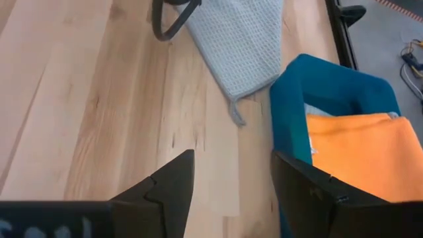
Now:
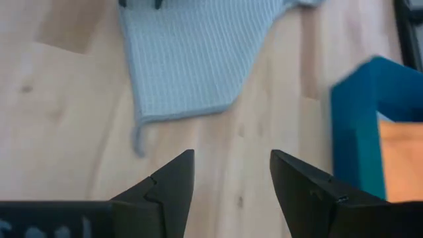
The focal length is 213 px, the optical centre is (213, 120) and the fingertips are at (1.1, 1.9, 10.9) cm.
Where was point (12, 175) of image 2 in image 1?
out of view
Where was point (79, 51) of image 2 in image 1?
out of view
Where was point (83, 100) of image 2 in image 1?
out of view
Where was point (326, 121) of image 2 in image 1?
[266, 120]
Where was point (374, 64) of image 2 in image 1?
[299, 62]
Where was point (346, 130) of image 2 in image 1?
[283, 126]
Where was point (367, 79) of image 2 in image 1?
[295, 75]
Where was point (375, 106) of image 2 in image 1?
[302, 101]
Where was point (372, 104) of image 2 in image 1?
[300, 99]
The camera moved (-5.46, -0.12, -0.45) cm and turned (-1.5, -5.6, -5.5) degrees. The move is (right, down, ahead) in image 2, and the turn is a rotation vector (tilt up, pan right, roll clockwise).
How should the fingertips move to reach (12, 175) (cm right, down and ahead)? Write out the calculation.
In image 1: out of view, so can't triangulate
Depth: about 17.2 cm
Right of the camera: about -16.5 cm
Down from the camera: about 4.5 cm
From the fingertips = (right, down, depth) - fingertips = (-16.5, 4.5, 17.2) - (1.1, 1.9, 10.9) = (-17.6, 2.6, 6.3) cm
Would the fingertips close on that exact spot? no
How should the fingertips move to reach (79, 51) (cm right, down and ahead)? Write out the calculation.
In image 1: out of view, so can't triangulate
Depth: about 21.6 cm
Right of the camera: about -13.7 cm
Down from the camera: about -7.1 cm
From the fingertips = (right, down, depth) - fingertips = (-13.7, -7.1, 21.6) - (1.1, 1.9, 10.9) = (-14.8, -9.0, 10.7) cm
Would the fingertips close on that exact spot? no
